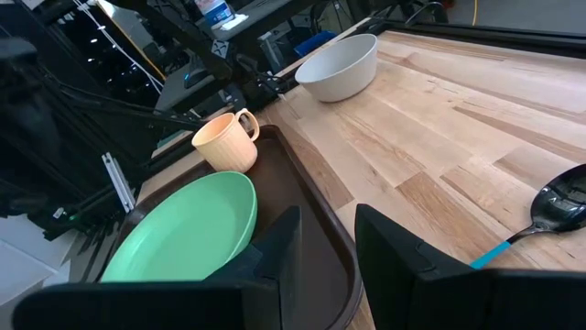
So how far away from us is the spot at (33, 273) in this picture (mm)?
2634 mm

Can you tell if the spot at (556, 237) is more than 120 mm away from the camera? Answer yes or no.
yes

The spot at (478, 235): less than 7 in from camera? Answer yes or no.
no

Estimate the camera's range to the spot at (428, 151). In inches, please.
14.3 in

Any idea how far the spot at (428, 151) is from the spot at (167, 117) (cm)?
60.2 cm

